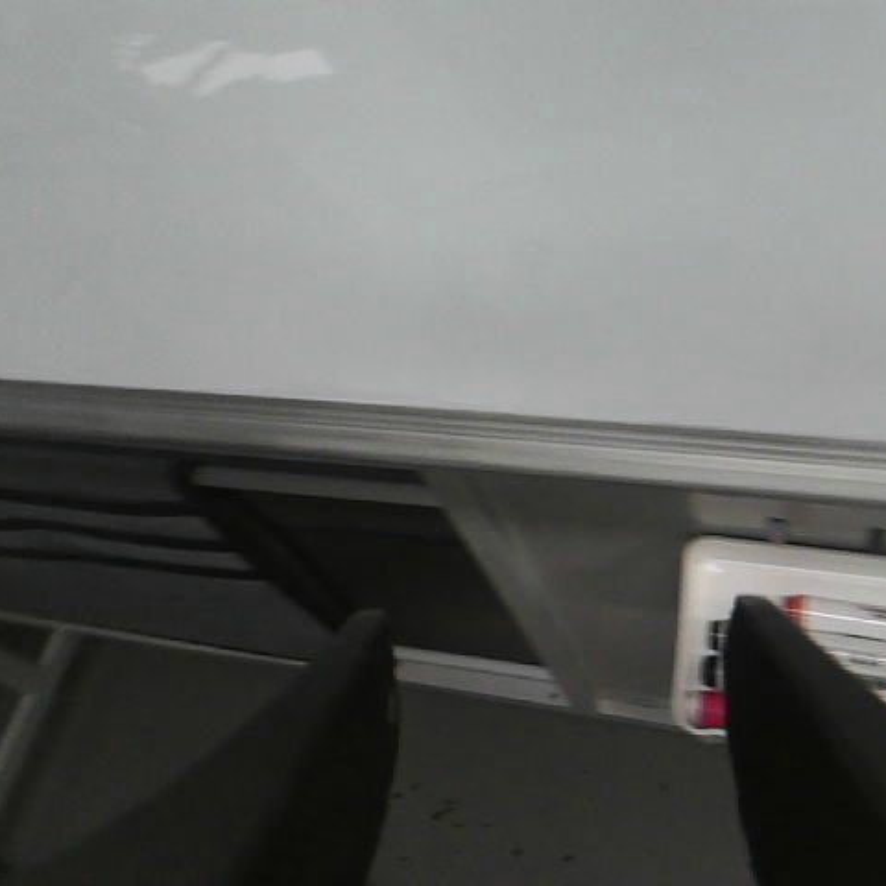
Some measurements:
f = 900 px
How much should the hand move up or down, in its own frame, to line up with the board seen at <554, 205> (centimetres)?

up by 3.9

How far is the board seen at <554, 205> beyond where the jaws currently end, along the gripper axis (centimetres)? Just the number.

15.7

